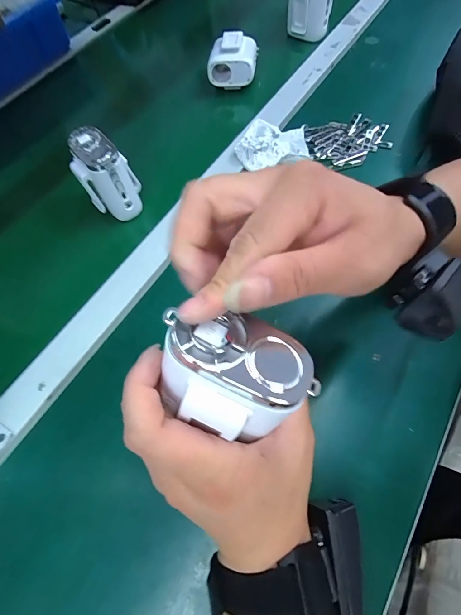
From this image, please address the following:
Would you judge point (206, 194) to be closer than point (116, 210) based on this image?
Yes

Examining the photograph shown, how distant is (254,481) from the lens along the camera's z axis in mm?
145

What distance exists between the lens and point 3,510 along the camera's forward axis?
0.25 m

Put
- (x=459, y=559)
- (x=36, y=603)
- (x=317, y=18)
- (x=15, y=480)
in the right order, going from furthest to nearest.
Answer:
1. (x=317, y=18)
2. (x=15, y=480)
3. (x=36, y=603)
4. (x=459, y=559)

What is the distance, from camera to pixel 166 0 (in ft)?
2.32

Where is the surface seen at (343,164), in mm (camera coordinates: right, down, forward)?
(140, -176, 396)

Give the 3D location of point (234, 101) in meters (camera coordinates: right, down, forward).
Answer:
(0.007, -0.326, 0.508)

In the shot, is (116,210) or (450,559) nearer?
(450,559)

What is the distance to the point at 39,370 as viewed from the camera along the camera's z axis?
30.6cm

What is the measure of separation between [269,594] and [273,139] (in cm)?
42.0

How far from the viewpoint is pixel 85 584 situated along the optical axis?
228 millimetres

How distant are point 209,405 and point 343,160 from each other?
0.37 metres

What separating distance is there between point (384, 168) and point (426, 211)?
0.861ft

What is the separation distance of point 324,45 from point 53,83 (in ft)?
1.62

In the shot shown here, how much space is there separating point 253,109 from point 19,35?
392mm

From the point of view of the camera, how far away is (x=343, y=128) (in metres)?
0.42

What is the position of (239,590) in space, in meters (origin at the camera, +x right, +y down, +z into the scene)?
(0.005, 0.144, 0.164)

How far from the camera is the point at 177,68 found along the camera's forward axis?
0.85 m

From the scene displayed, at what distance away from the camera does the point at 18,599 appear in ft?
0.74

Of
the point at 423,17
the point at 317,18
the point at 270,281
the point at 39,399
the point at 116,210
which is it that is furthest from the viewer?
the point at 423,17

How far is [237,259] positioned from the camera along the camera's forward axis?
0.14m

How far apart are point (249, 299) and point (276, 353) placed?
0.111ft

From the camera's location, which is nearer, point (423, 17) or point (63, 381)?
point (63, 381)
